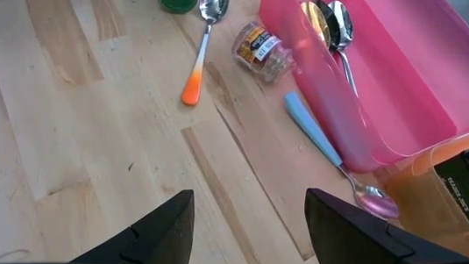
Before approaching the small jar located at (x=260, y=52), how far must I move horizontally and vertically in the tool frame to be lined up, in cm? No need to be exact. It's 2 cm right and 5 cm up.
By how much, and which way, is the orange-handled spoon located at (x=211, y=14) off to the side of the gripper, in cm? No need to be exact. 3 cm left, roughly.
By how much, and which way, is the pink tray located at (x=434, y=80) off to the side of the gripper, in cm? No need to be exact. 25 cm right, roughly.
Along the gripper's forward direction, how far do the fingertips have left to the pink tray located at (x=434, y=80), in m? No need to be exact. Roughly 0.27 m ahead of the tips.
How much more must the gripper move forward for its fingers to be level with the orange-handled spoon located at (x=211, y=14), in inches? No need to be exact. Roughly 11 in ahead of the tips.
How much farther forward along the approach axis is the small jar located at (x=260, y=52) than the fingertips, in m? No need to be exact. 0.20 m from the fingertips.
